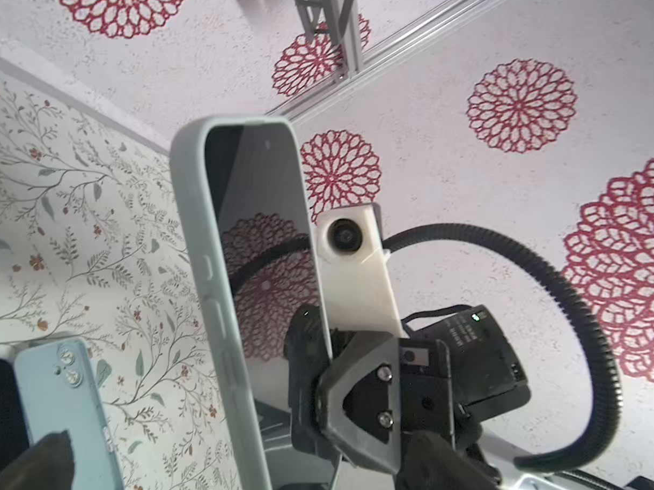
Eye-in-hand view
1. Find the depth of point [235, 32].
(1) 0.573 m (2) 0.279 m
(1) 0.573 m
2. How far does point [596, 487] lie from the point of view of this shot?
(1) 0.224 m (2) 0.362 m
(2) 0.362 m
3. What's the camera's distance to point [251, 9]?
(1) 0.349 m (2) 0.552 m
(2) 0.552 m
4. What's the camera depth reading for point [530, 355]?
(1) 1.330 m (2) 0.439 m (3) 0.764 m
(3) 0.764 m
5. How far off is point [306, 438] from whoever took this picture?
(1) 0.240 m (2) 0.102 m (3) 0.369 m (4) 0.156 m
(4) 0.156 m
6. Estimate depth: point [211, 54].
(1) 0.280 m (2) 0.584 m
(2) 0.584 m
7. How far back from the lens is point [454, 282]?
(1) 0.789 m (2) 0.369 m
(1) 0.789 m
